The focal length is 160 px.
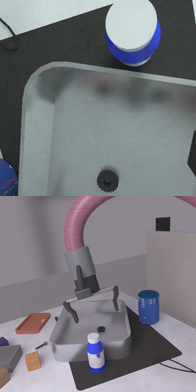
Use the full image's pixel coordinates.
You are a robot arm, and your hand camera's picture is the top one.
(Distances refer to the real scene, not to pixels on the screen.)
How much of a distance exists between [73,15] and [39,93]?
0.11m

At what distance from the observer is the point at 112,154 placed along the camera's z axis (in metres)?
0.21

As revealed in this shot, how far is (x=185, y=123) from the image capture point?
7.19 inches

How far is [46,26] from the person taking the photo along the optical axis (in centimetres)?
21.3

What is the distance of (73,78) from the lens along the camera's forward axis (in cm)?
21.1

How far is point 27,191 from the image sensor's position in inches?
7.78

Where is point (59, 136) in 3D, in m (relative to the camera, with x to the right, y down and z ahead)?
(-0.055, 0.055, 0.229)

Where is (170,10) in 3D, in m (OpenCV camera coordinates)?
(0.083, -0.099, 0.172)

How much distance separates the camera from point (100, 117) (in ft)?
0.69

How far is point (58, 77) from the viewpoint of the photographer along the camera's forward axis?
204 mm

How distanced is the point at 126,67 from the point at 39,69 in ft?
0.33

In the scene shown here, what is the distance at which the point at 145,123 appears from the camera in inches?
7.68

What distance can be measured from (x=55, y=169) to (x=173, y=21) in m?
0.25

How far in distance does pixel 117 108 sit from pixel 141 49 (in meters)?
0.11
